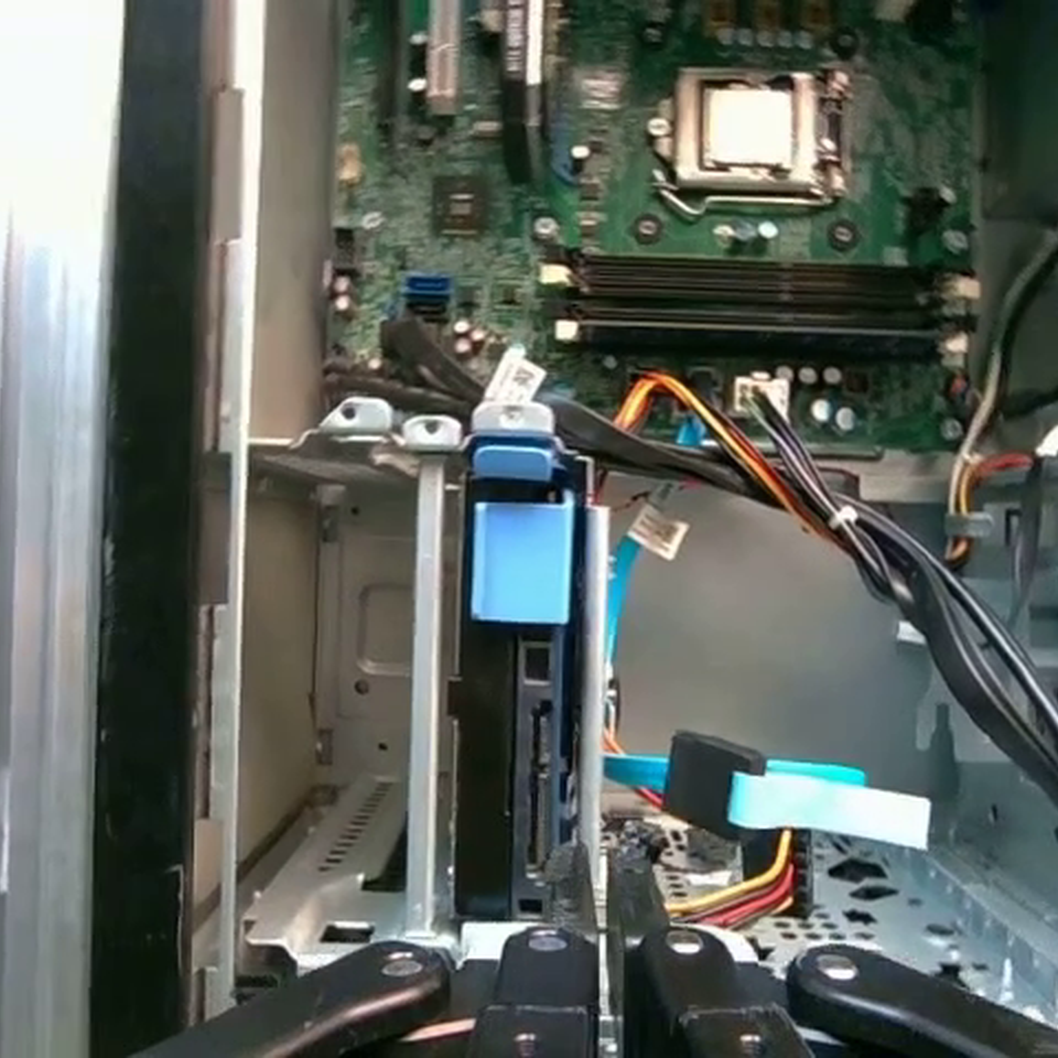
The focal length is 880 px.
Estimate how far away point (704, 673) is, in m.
0.350
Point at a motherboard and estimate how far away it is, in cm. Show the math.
Position in the image: (719, 192)
Edge pixels: (338, 228), (973, 228)
Apparent size = 973 − 338 = 635 px
Actual size ≈ 24.1 cm
Distance = focal length × actual size / apparent size = 880 × 24.1 / 635 = 33.4 cm
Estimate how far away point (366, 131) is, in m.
0.331
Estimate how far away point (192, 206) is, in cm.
17.4
